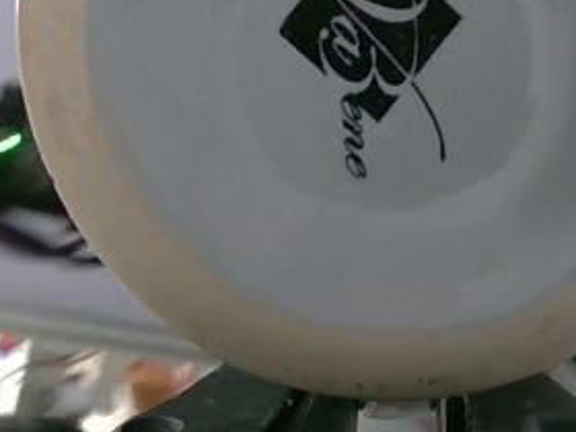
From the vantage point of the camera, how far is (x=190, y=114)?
0.270 ft

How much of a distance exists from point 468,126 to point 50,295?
0.801 meters

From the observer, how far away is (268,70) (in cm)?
8.2

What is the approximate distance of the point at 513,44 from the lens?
3.12 inches

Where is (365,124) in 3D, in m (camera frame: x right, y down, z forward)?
(0.008, -0.009, 0.082)

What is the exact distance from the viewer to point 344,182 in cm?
8.4

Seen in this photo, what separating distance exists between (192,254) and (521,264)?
0.033 metres

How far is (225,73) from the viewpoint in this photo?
0.082 meters

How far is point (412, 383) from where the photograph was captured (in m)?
0.084

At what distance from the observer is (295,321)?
0.083 metres

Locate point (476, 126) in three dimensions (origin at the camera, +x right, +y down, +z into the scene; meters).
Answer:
(0.019, -0.009, 0.081)

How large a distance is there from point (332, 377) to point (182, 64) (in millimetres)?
35

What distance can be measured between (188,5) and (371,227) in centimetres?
2.9

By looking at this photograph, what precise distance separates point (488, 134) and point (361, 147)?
1.3 cm

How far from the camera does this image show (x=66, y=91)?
0.264ft

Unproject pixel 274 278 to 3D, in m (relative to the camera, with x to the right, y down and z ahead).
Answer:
(-0.001, 0.006, 0.083)

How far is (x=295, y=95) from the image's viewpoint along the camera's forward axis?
8.2 centimetres
